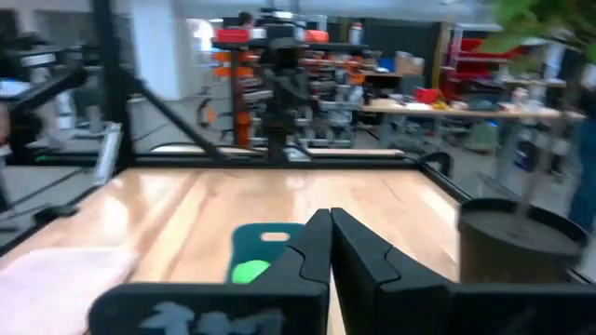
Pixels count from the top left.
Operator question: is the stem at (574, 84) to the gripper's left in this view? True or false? false
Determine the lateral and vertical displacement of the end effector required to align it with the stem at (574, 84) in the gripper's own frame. right by 225 mm, then up by 33 mm
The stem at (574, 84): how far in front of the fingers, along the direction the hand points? 171 mm
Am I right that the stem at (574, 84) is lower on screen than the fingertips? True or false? false
